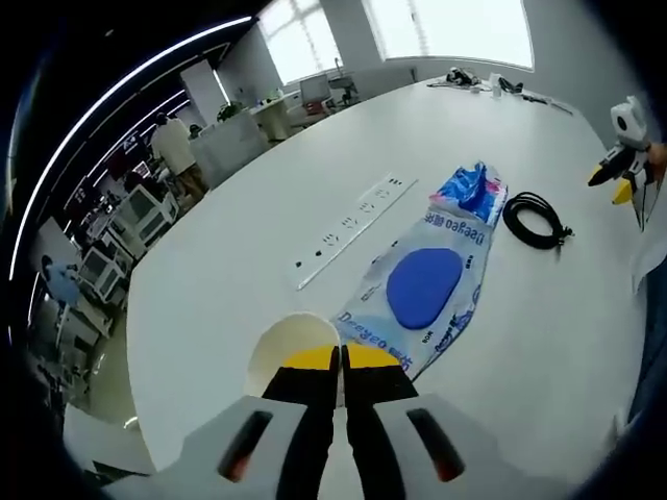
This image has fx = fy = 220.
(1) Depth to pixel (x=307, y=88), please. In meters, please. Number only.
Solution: 2.300
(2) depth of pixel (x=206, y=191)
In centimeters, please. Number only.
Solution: 215.1
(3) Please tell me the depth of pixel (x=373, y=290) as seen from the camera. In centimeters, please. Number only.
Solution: 24.3
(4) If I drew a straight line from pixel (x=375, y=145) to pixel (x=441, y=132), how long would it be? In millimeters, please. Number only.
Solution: 189
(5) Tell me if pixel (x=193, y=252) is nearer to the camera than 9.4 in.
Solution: nope
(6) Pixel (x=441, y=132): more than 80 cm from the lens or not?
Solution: nope
